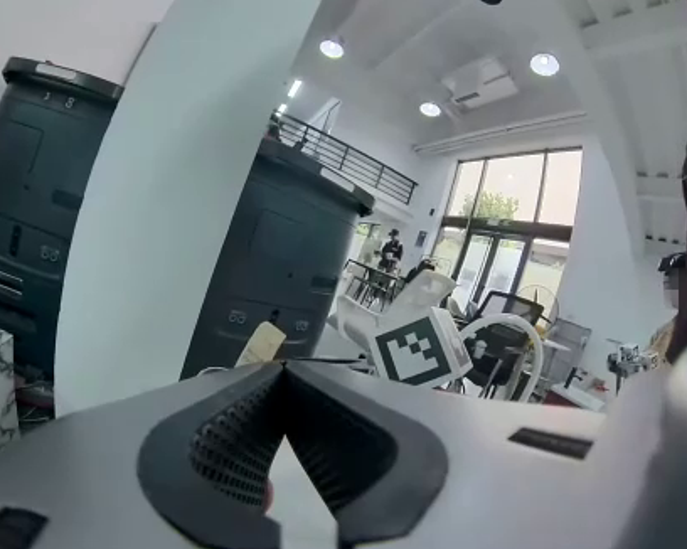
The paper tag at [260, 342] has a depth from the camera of 13.2 inches.
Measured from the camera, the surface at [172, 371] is 13.3 inches away.
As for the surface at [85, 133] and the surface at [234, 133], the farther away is the surface at [85, 133].
